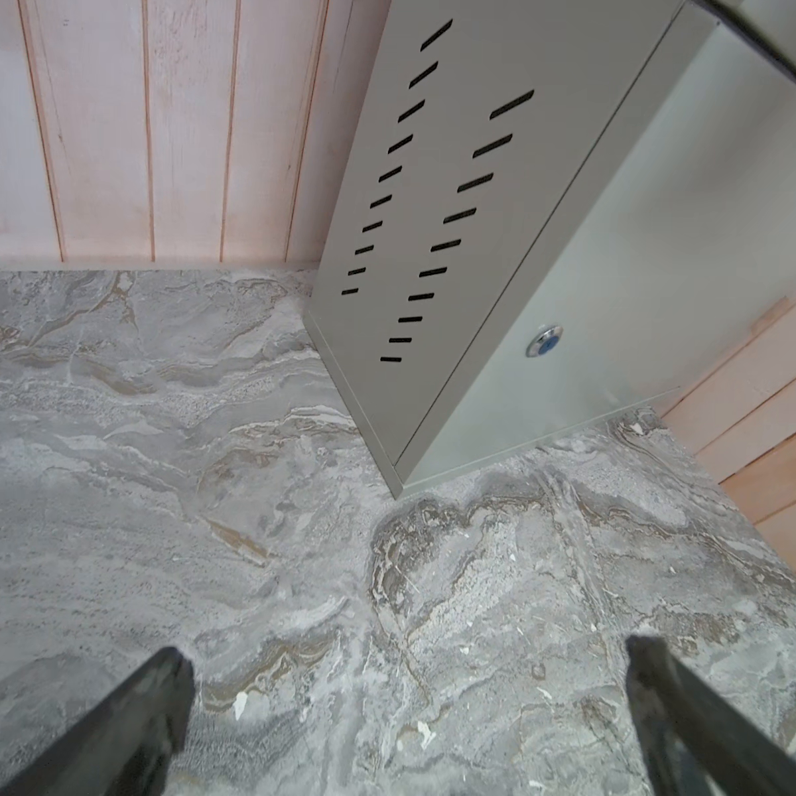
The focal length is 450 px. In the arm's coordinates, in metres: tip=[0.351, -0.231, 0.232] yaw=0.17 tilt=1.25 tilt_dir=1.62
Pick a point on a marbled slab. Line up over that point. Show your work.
Marbled slab: at (79, 476)
Where the gripper would land: (260, 789)
Gap right in the image ≈ -0.154 m
Gap up in the image ≈ 0.151 m
Image right, in the arm's axes = (cos(yaw), sin(yaw)) = (cos(0.17), sin(0.17)) = (0.986, 0.169)
Image up, in the arm's axes = (-sin(yaw), cos(yaw)) = (-0.169, 0.986)
Move = gap right * image right + gap up * image up = -0.154 * (0.986, 0.169) + 0.151 * (-0.169, 0.986) = (-0.177, 0.123) m
New position = tip + move = (0.351, -0.231) + (-0.177, 0.123) = (0.174, -0.108) m
Length of the move = sqrt((-0.177)^2 + 0.123^2) = 0.216 m
Lined up before the move (within 0.02 m)? 0.216 >= 0.02, so no
